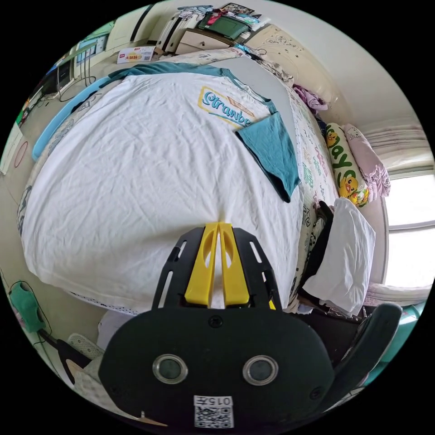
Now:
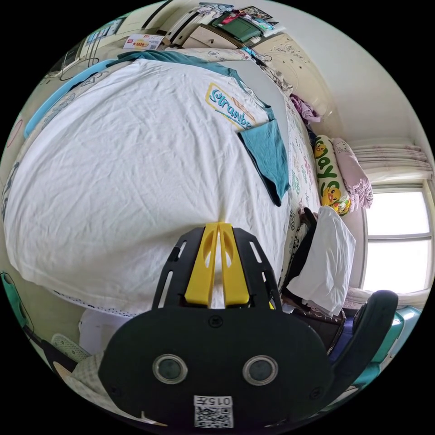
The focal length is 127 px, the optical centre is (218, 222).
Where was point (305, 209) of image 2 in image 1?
[321, 203]
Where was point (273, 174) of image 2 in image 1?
[280, 169]
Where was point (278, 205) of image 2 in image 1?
[288, 201]
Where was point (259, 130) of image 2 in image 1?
[260, 125]
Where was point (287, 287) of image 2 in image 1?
[303, 286]
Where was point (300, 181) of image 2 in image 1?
[313, 173]
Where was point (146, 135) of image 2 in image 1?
[140, 149]
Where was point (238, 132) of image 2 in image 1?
[235, 131]
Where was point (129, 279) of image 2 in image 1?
[134, 280]
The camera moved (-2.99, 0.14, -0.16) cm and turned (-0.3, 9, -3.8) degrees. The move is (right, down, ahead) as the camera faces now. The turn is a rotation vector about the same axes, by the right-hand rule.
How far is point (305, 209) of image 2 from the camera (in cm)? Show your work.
Match in image 1: (321, 203)
Lens distortion: too large to triangulate
Depth ≈ 49.4 cm
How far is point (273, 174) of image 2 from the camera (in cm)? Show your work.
Match in image 1: (280, 169)
Lens distortion: too large to triangulate
Depth ≈ 31.3 cm
